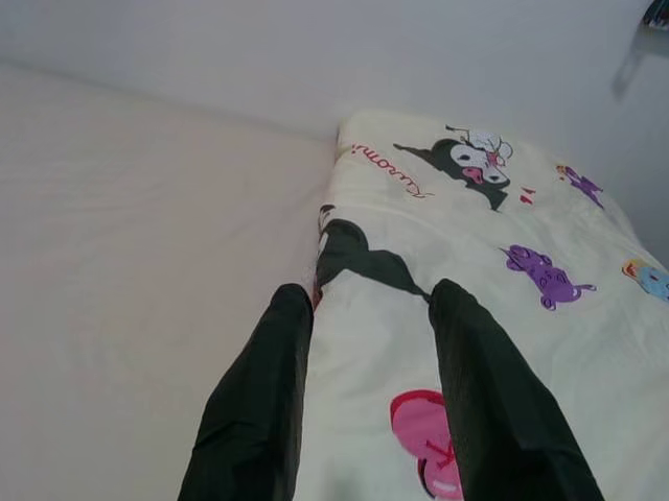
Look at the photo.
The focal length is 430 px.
- Work out how far the spot at pixel <90, 415> is from the camera's viewpoint. No need to be exact.
- Its depth is about 30 centimeters.
- please estimate depth for the spot at pixel <402, 169>
No need to be exact.
- The spot at pixel <402, 169> sits about 67 centimeters away.
- In this picture, how far from the camera is the spot at pixel <538, 189>? No need to be exact.
- 72 centimeters or so.
- If you measured from the camera, how much farther would the spot at pixel <210, 95> be than the spot at pixel <319, 311>? No need to be exact.
- Something like 50 centimeters.
- How far back from the spot at pixel <248, 209> is the spot at pixel <622, 221> along the optical axis? No need to be exact.
- by 19 centimeters
